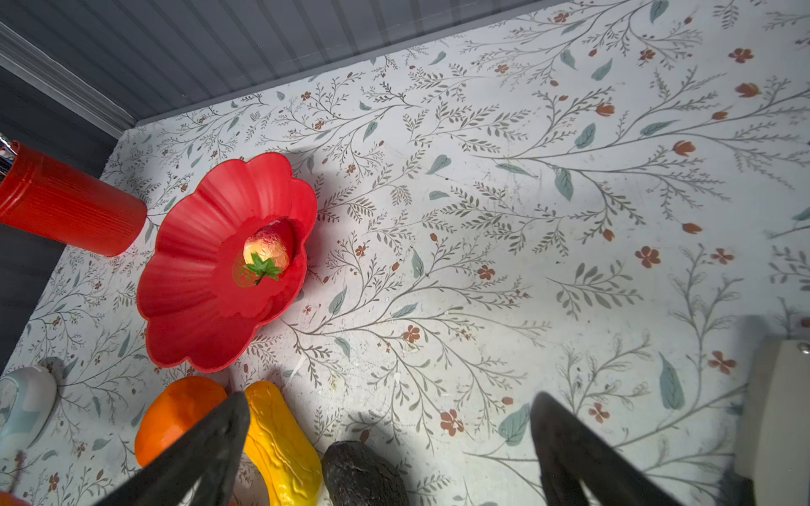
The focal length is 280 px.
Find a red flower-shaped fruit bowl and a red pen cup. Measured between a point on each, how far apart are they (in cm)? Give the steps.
Red flower-shaped fruit bowl: at (203, 306), depth ≈ 36.4 cm
Red pen cup: at (57, 203), depth ≈ 39.4 cm
Offset in the image plane ≈ 25.8 cm
Depth offset = 39.4 − 36.4 = 3.0 cm
Total distance = √(offset in the image plane² + depth offset²) = √(25.8² + 3.0²) = 26.0 cm
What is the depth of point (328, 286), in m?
0.325
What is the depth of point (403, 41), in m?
0.465
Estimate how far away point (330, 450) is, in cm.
23.3
